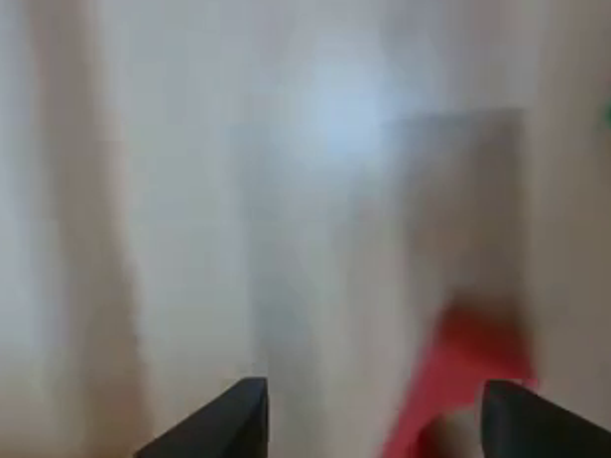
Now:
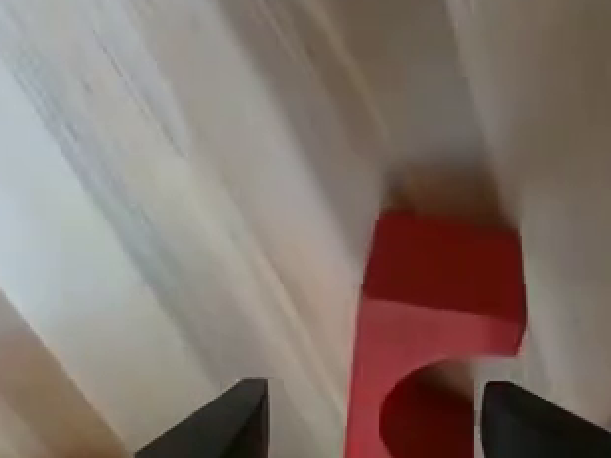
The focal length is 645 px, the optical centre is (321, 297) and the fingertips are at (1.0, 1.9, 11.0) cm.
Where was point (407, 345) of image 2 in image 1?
[440, 391]
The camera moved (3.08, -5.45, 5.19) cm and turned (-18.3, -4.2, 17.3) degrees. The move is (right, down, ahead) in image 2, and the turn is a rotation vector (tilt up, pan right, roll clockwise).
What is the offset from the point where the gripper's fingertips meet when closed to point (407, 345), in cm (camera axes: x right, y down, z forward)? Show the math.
Match in image 1: (440, 391)
Lens distortion: small
Without the rotation = (440, 391) rotated by (18.3, 4.2, -17.3) degrees = (483, 137)
Disparity in y = 137 - 345 = -208 px
Pixels from centre = 137 - 297 = -160 px
Depth = (focal length · move down - pixels from centre · move ahead) / disparity = (645 · (-5.45) - (-160) · 5.19) / (-208) = (-3515.25 - (-830.4)) / (-208) = -2684.85 / (-208) = 12.9 cm
Right of the camera = (x - centre x) · depth / focal length = (407 - 321) · 12.9 / 645 = 1.7 cm
Down from the camera = (y - centre y) · depth / focal length = (345 - 297) · 12.9 / 645 = 1.0 cm
From the fingertips = (right, down, depth) - fingertips = (1.7, 1.0, 12.9) - (1.0, 1.9, 11.0) = (0.7, -0.9, 1.9) cm
Between the fingers? no
